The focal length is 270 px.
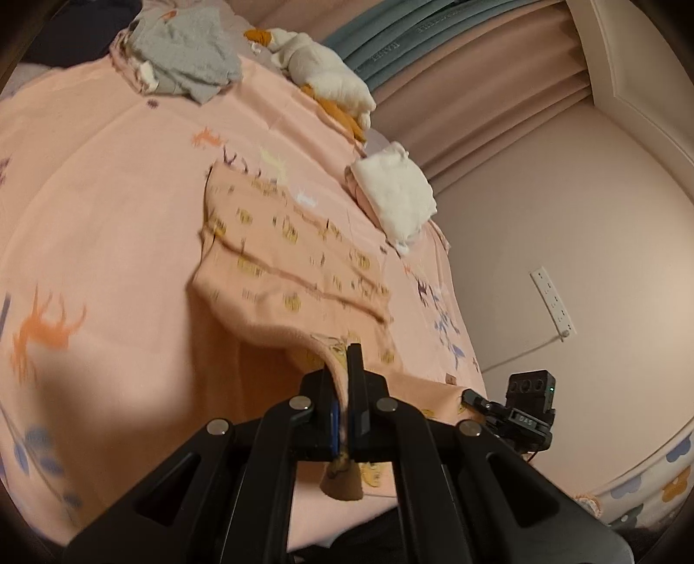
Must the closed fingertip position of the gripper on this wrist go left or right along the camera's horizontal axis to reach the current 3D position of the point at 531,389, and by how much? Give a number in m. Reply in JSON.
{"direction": "right", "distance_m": 0.247}

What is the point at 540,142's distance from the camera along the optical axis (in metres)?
1.29

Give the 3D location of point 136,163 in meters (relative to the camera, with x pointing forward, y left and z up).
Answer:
(0.208, 0.242, 0.138)

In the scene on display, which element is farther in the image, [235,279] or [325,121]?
[325,121]

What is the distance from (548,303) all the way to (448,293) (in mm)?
659

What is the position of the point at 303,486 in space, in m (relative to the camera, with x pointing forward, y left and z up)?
(0.190, 0.040, -0.186)

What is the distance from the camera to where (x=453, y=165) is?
5.255 feet

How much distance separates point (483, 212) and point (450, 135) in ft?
1.77

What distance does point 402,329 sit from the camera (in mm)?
521

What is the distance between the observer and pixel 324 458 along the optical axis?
0.07 m

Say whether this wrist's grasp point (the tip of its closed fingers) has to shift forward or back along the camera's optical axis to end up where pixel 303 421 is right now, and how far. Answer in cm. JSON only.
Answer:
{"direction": "back", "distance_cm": 5.6}

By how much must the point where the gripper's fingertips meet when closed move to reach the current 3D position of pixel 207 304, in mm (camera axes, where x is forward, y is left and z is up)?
(86, 126, 16)

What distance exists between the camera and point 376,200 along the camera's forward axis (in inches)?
26.21

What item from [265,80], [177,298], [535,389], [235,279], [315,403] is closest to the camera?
[315,403]

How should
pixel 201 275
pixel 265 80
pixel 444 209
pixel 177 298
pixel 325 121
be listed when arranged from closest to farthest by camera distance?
pixel 177 298 → pixel 201 275 → pixel 265 80 → pixel 325 121 → pixel 444 209

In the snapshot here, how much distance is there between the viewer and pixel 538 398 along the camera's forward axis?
0.26 m

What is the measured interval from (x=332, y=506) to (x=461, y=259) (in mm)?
1537

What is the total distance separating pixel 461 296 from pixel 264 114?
4.366 ft

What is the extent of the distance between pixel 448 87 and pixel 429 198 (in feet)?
3.21

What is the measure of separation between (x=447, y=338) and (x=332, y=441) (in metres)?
0.72

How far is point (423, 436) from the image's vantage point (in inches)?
2.48

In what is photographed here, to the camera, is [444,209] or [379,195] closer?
[379,195]

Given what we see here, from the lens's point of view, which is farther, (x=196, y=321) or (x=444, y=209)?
(x=444, y=209)

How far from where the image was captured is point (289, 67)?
70.6cm

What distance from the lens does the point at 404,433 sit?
65mm

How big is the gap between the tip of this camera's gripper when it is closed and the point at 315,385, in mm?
39

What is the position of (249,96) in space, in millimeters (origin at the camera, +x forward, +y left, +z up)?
(461, 223, 422)
